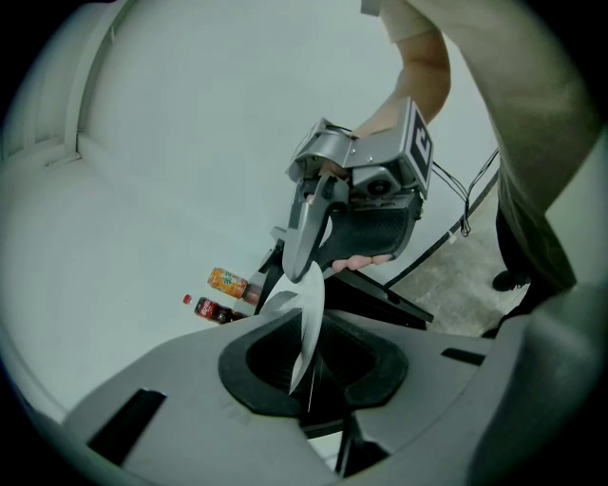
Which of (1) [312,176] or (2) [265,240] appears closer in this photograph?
(1) [312,176]

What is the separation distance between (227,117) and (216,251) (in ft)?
1.87

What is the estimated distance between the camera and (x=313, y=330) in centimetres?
9.4

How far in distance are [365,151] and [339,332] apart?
0.407 feet

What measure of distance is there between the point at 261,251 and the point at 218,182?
1.267ft

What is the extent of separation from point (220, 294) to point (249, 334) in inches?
18.95

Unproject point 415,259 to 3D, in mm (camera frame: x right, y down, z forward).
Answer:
(782, 128, 891)

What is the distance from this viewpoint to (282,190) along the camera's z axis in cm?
58.0

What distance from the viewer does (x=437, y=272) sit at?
2.557 feet

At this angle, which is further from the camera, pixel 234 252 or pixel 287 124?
pixel 234 252

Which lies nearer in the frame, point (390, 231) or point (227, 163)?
point (390, 231)

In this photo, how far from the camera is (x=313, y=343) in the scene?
0.09m

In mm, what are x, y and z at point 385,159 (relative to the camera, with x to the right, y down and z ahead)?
(50, -53, 79)

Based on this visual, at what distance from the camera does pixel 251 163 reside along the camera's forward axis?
0.51 metres

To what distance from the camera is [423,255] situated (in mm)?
874

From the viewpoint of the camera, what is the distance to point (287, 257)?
0.14 metres

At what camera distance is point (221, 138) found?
44.0cm

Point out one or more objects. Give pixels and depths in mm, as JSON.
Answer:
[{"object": "plate", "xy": [311, 319], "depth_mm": 98}]
